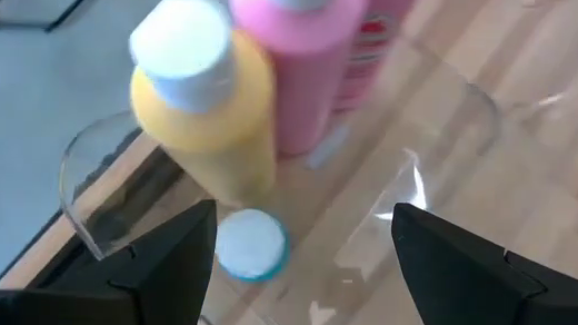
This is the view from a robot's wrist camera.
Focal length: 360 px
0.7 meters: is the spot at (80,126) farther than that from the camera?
yes

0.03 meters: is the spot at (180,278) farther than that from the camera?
yes

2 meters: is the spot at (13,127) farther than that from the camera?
no

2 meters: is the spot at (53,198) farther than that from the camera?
no

